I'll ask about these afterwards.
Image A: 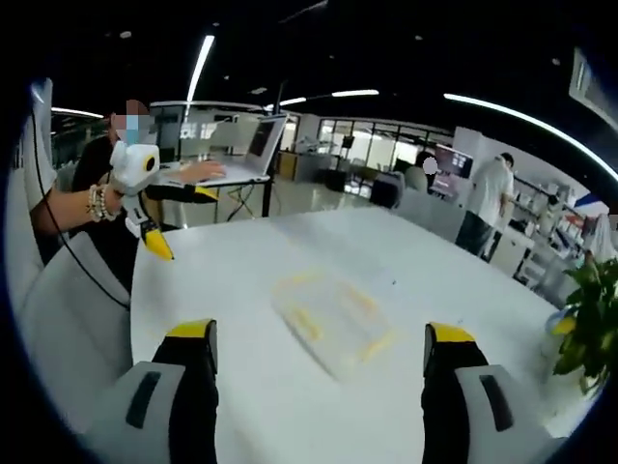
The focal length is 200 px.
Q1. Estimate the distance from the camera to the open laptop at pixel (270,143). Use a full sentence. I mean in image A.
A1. From where the picture was taken, the open laptop at pixel (270,143) is about 0.714m away.

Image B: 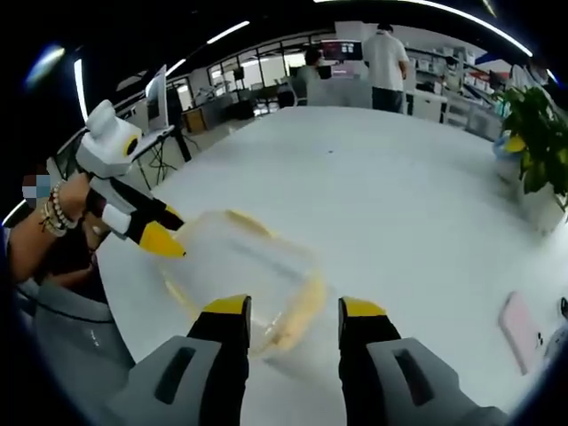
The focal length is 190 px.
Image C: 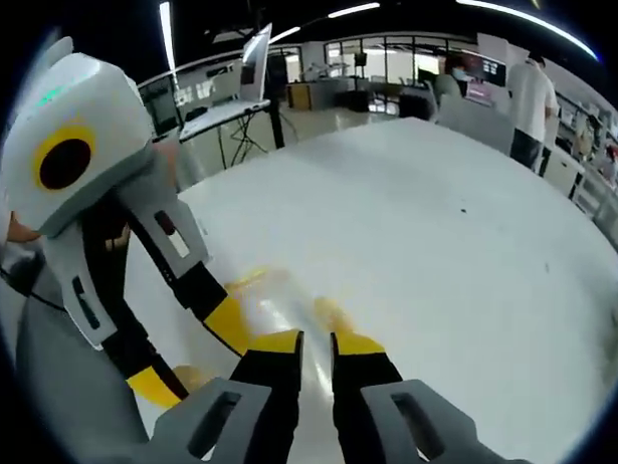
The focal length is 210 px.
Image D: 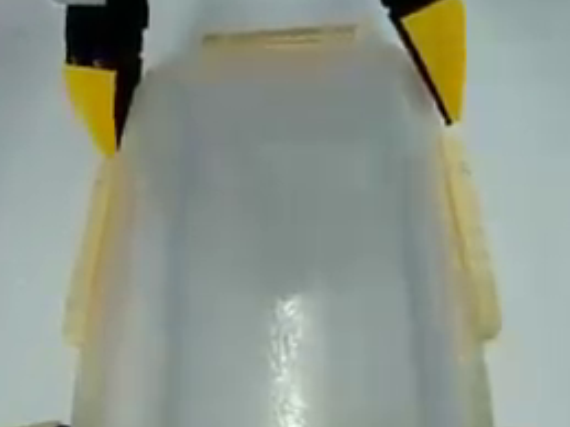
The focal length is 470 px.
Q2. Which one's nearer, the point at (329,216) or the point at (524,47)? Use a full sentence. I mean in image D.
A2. Comparing how far the point at (329,216) and the point at (524,47) are from the camera, the nearer is the point at (329,216).

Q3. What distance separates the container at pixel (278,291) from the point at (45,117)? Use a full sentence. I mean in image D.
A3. Between the container at pixel (278,291) and the point at (45,117), the distance is 0.209m.

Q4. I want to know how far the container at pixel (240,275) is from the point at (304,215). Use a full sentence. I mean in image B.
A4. The actual distance between the container at pixel (240,275) and the point at (304,215) is close to 0.137m.

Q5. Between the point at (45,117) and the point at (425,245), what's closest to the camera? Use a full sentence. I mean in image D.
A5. Between the point at (45,117) and the point at (425,245), the one that comes first in depth is the point at (425,245).

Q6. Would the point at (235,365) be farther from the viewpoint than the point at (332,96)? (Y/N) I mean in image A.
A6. N

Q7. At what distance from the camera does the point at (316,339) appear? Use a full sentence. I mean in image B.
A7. The camera is separated from the point at (316,339) by 0.164m.

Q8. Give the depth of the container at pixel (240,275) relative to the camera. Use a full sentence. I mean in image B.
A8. The container at pixel (240,275) is at a depth of 0.237m.

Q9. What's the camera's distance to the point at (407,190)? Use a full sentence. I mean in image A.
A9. The camera sees the point at (407,190) at a depth of 1.306m.

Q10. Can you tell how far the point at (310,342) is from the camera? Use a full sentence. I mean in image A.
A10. Relative to the camera, the point at (310,342) sits at a depth of 0.308m.

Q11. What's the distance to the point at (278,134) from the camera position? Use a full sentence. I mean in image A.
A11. The distance between the camera and the point at (278,134) comes out to 0.672m.

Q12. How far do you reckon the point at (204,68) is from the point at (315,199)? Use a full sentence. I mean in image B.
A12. Going straight from the point at (204,68) to the point at (315,199) covers 6.516m.

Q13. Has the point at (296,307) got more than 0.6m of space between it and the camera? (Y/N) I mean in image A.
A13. N

